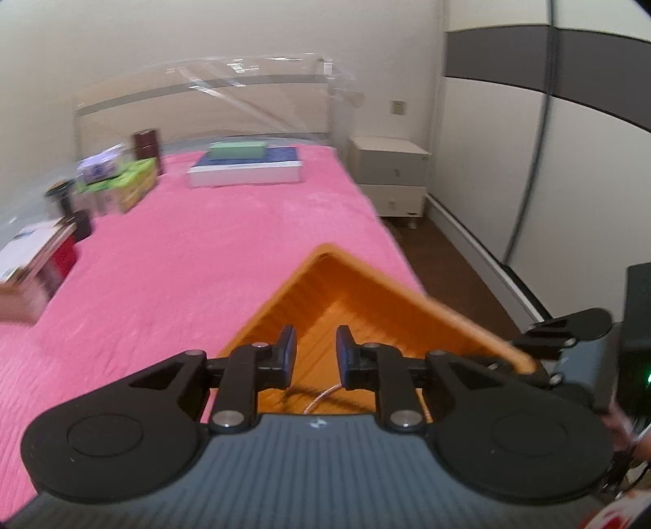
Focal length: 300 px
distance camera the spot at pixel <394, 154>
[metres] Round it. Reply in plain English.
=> Along the camera's viewing axis, the spot at pixel <394, 154> is 1.48 m out.
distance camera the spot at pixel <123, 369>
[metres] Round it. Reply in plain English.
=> Along the camera's viewing axis, the spot at pixel <123, 369> is 0.32 m out.
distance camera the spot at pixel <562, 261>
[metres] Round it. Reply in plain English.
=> Along the camera's viewing axis, the spot at pixel <562, 261> is 0.87 m out.
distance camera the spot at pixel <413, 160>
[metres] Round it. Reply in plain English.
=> Along the camera's viewing axis, the spot at pixel <413, 160> is 1.51 m out.
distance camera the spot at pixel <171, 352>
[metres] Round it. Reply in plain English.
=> Along the camera's viewing axis, the spot at pixel <171, 352> is 0.36 m out.
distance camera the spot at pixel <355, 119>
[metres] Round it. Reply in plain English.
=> Along the camera's viewing axis, the spot at pixel <355, 119> is 1.65 m out.
